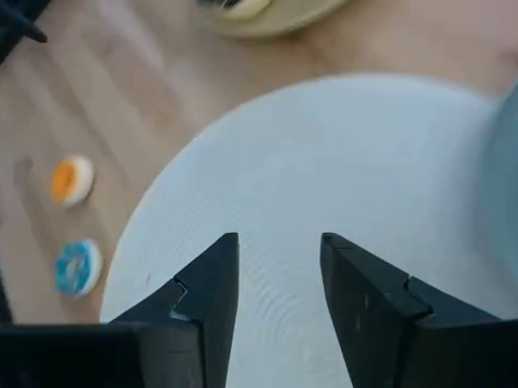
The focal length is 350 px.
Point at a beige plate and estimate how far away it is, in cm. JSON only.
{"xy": [291, 21], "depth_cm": 27.3}
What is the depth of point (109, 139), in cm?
35.5
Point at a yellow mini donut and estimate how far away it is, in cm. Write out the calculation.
Location: (73, 174)
Edge pixels: (67, 204), (77, 155)
Apparent size = √((77 - 67)² + (204 - 155)²) = 50 px
Physical size ≈ 5.0 cm
Distance = focal length × physical size / apparent size = 350 × 5.0 / 50 = 35.0 cm
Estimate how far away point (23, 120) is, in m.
0.438
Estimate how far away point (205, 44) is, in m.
0.330
